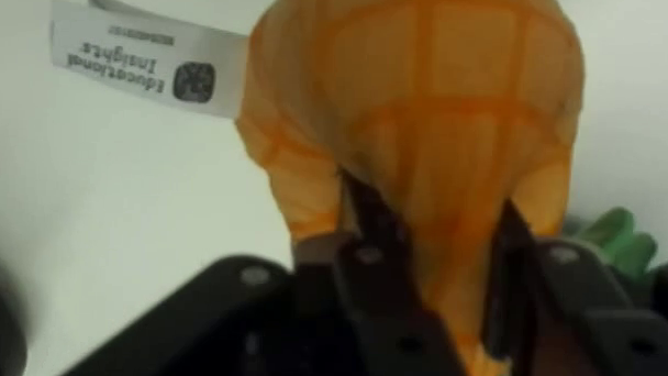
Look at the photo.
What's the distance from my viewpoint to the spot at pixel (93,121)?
About 13.8 inches
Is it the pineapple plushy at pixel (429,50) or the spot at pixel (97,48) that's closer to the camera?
The pineapple plushy at pixel (429,50)
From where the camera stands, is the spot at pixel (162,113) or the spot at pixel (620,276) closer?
The spot at pixel (620,276)
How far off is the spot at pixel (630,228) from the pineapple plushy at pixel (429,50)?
About 8.8 inches
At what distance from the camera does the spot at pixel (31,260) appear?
About 15.4 inches
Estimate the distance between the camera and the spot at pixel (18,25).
About 12.9 inches
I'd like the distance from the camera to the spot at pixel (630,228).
About 13.7 inches
